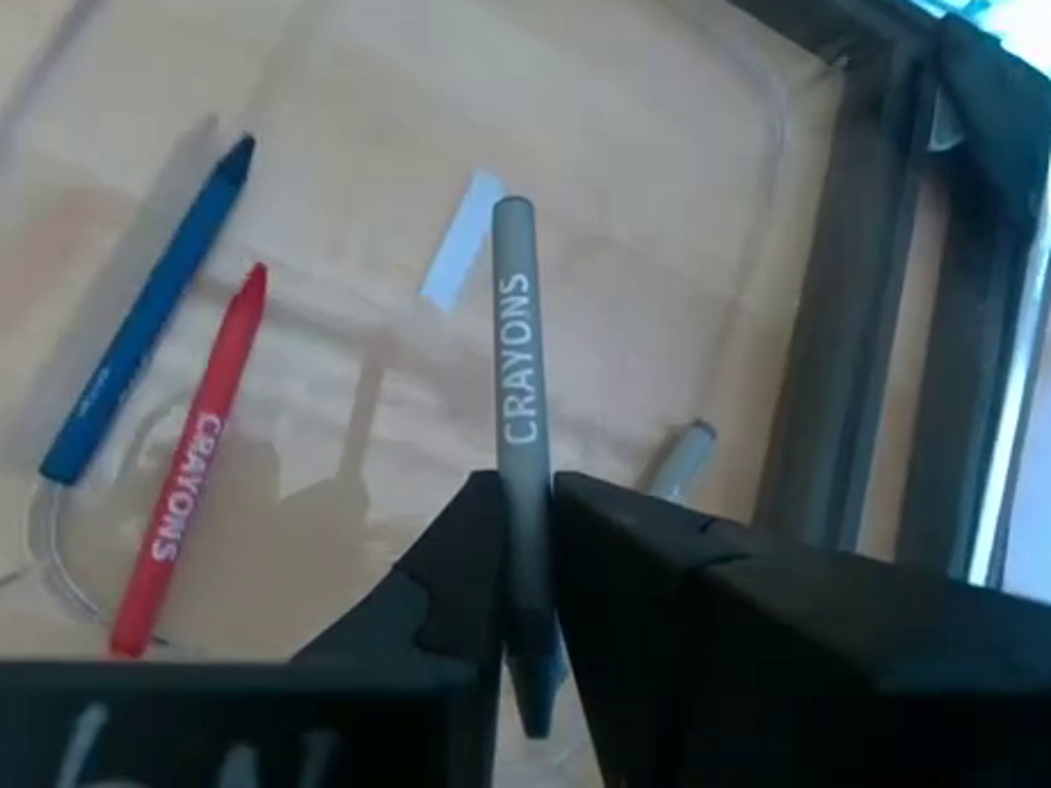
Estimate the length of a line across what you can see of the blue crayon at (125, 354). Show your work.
Physical span ≈ 9.1 cm
Opposite edges: (55, 483), (247, 135)
Apparent span = √((247 − 55)² + (483 − 135)²) = 397 px
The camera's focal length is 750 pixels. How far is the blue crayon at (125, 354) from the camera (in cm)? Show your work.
Depth = focal length × physical span / apparent span = 750 × 9.1 / 397 = 17.2 cm
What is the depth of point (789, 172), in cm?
24.1
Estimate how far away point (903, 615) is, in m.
0.05
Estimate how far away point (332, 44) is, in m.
0.19
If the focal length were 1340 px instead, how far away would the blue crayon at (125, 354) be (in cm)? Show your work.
Depth = focal length × physical span / apparent span = 1340 × 9.1 / 397 = 30.7 cm
